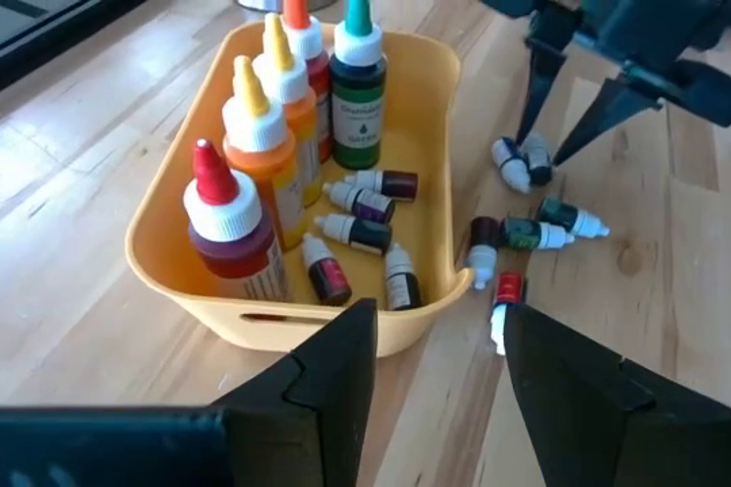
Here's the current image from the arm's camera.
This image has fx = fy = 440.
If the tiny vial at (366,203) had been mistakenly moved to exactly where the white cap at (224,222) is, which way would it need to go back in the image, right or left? Right.
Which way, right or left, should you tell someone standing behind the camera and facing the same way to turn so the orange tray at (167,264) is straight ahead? Left.
